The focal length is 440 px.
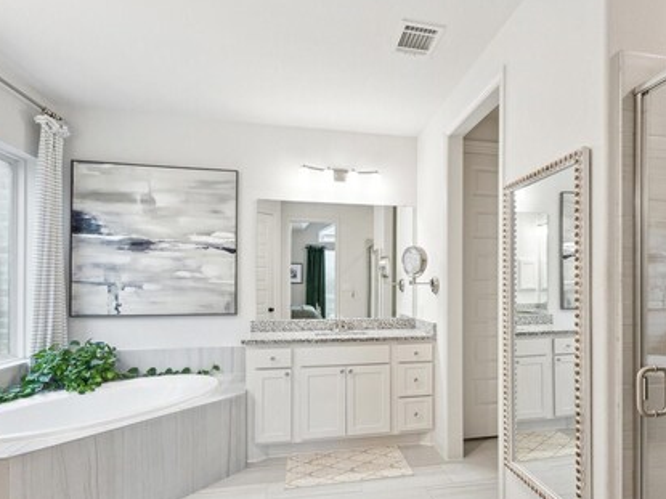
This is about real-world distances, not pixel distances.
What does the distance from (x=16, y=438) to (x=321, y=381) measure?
1.73m

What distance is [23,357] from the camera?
3.27 metres

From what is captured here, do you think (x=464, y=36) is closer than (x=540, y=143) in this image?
No

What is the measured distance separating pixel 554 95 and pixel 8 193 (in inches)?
138

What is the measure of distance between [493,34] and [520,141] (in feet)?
2.29

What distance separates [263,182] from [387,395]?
2.01 m

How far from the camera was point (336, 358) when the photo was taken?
328cm

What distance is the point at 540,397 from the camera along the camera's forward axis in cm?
185

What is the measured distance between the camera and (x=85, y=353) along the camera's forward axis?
3.28m

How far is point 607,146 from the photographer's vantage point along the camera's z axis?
56.6 inches

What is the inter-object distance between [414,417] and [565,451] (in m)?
1.79

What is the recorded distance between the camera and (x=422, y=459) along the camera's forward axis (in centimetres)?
306

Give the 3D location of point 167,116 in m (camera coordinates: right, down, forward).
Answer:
(-1.27, -1.04, 3.74)

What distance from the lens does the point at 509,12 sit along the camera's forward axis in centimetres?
213

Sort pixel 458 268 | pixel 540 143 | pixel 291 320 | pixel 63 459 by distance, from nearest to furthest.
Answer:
pixel 540 143 < pixel 63 459 < pixel 458 268 < pixel 291 320

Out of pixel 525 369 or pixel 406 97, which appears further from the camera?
pixel 406 97

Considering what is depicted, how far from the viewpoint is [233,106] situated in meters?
3.49

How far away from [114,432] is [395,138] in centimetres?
301

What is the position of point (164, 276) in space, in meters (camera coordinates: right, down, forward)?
(-1.28, 0.22, 3.62)

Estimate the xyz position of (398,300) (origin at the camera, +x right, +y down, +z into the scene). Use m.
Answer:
(0.60, 0.46, 3.80)

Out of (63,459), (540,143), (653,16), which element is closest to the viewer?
(653,16)

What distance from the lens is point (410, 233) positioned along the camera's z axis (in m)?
3.81

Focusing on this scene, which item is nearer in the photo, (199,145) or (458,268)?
(458,268)
